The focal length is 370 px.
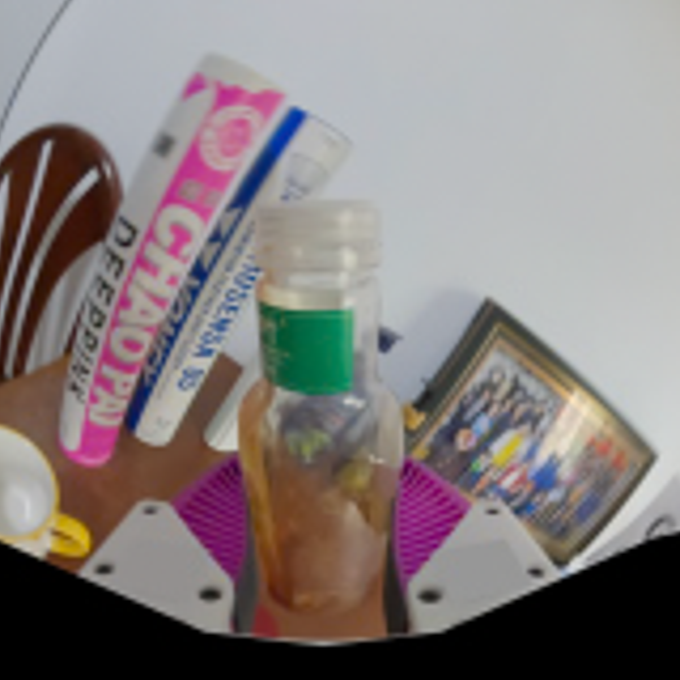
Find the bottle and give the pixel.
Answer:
(316,410)

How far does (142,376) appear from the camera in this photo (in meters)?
0.357

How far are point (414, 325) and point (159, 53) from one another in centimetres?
70.4

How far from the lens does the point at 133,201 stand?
199 millimetres

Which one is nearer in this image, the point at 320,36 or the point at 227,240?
the point at 227,240

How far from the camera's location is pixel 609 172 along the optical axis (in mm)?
476

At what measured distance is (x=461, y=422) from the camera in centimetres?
56.7

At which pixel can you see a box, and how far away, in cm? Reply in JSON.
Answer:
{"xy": [189, 240], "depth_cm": 22.7}

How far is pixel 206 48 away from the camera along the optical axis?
0.479 meters

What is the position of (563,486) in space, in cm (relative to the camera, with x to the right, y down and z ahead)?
(43.7, 29.7, 58.6)

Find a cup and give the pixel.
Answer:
(2, 482)

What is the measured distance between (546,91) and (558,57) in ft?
0.307

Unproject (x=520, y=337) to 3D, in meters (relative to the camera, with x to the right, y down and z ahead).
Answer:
(0.279, 0.001, 0.527)

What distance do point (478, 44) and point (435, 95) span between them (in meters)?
0.141

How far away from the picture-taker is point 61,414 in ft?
0.917

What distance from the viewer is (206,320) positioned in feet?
1.044

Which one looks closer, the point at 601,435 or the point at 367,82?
the point at 367,82

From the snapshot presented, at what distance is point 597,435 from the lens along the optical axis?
0.565 m

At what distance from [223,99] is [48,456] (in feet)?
1.175

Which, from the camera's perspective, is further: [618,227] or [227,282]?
[618,227]
